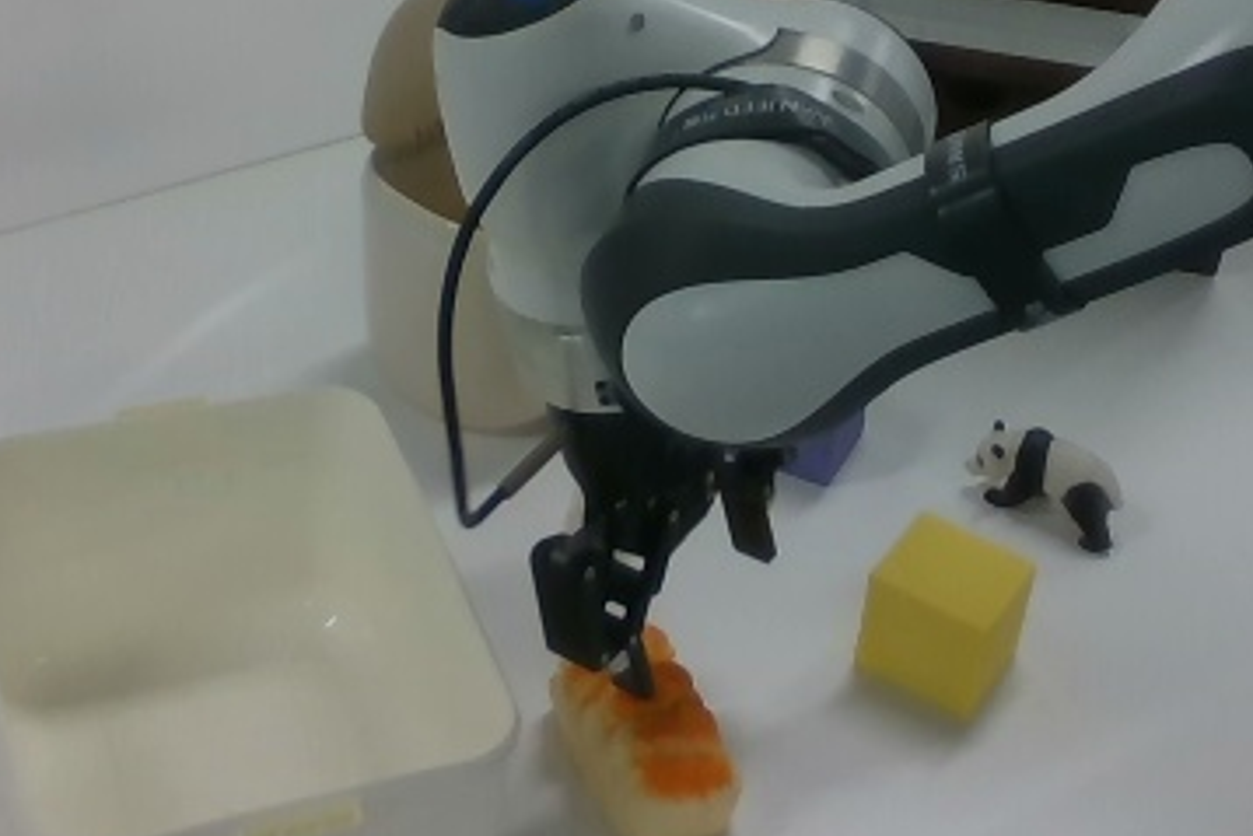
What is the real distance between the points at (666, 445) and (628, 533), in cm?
5.2
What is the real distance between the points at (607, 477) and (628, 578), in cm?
6.2
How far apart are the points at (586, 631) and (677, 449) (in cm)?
8.9
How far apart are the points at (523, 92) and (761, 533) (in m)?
0.31
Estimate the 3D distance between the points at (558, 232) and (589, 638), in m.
0.20
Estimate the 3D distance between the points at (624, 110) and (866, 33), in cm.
8.9
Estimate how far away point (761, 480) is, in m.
0.95
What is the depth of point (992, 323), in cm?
65.8
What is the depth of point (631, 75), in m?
0.75
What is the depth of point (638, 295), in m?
0.68
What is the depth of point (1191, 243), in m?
0.63
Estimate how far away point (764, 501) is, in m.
0.96
